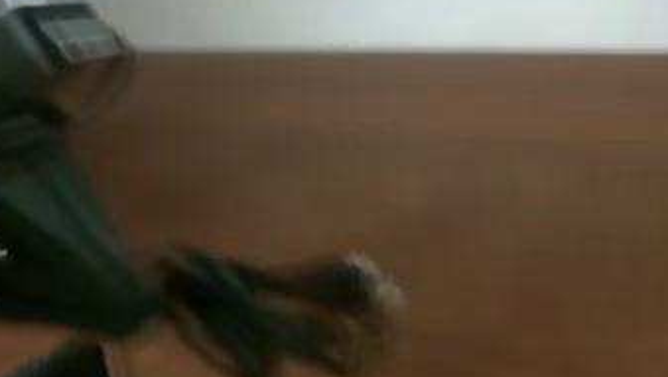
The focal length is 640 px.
Give an estimate of the distance between pixel (487,226) and pixel (46,251). (in centimeters)
33.6 cm

Estimate the distance between the camera and pixel (347,149). (in centimeters)
63.1 cm

Depth check: is pixel (379,346) in front of pixel (58,10) from the camera's point of view? Answer yes or no.
no

